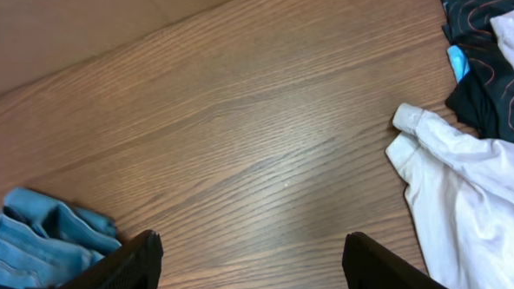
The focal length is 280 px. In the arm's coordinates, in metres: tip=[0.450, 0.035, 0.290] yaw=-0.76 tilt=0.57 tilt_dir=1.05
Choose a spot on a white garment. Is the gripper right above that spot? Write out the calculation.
White garment: pixel (465, 173)
Going straight down, the gripper lands at: (285, 194)
Error right in the image ≈ 0.202 m
Error up in the image ≈ 0.029 m
Image right, in the arm's axes = (cos(yaw), sin(yaw)) = (cos(-0.76), sin(-0.76)) = (0.725, -0.689)
Image up, in the arm's axes = (-sin(yaw), cos(yaw)) = (0.689, 0.725)
Move = error right * image right + error up * image up = 0.202 * (0.725, -0.689) + 0.029 * (0.689, 0.725) = (0.166, -0.118) m
Target = tip + move = (0.450, 0.035) + (0.166, -0.118) = (0.616, -0.083) m
Length of the move = sqrt(0.166^2 + (-0.118)^2) = 0.204 m
Lined up (within 0.02 m)? 0.204 >= 0.02, so no
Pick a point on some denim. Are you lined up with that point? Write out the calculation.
Denim: pixel (49, 239)
Going straight down, the gripper lands at: (285, 194)
Error right in the image ≈ -0.338 m
Error up in the image ≈ -0.069 m
Image right, in the arm's axes = (cos(yaw), sin(yaw)) = (cos(-0.76), sin(-0.76)) = (0.725, -0.689)
Image up, in the arm's axes = (-sin(yaw), cos(yaw)) = (0.689, 0.725)
Move = error right * image right + error up * image up = -0.338 * (0.725, -0.689) + (-0.069) * (0.689, 0.725) = (-0.293, 0.183) m
Target = tip + move = (0.450, 0.035) + (-0.293, 0.183) = (0.157, 0.218) m
Length of the move = sqrt((-0.293)^2 + 0.183^2) = 0.345 m
Lined up (within 0.02 m)? 0.345 >= 0.02, so no
